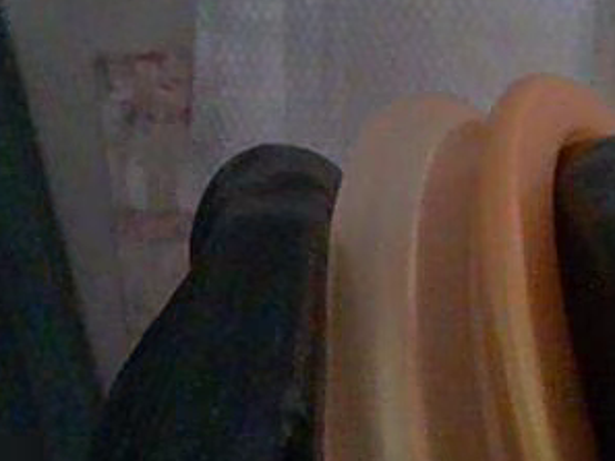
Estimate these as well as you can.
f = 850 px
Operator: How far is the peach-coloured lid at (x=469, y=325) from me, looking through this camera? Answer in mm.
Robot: 71 mm
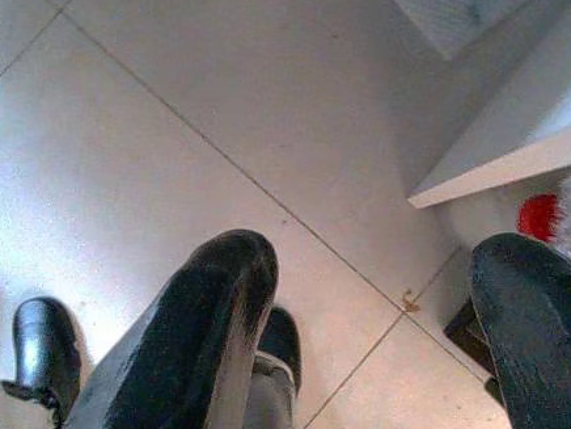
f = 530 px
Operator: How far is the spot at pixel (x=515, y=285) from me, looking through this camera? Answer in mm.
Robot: 81 mm
